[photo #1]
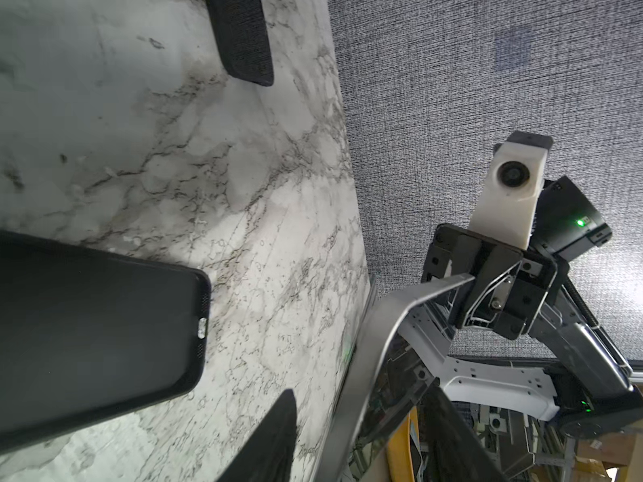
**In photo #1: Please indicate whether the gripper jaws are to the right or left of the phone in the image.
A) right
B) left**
A) right

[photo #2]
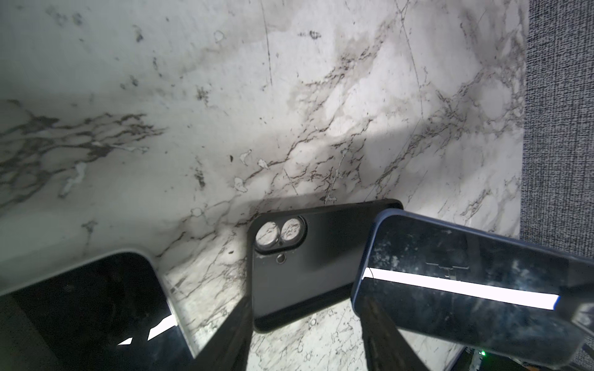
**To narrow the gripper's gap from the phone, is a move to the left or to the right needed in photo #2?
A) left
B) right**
B) right

